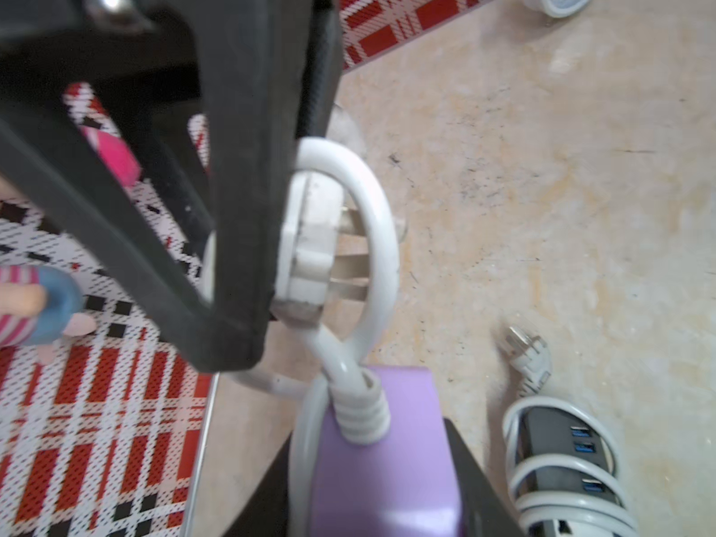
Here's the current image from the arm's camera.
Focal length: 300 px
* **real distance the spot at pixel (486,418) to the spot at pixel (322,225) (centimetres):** 29.4
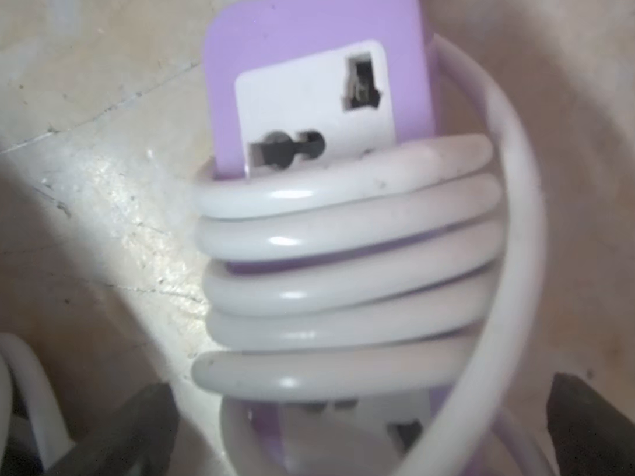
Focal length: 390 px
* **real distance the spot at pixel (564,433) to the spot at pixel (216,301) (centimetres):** 8.4
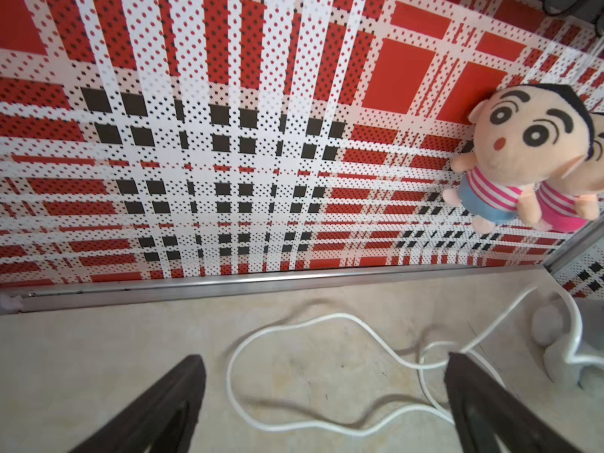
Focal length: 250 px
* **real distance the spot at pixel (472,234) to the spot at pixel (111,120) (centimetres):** 68.5
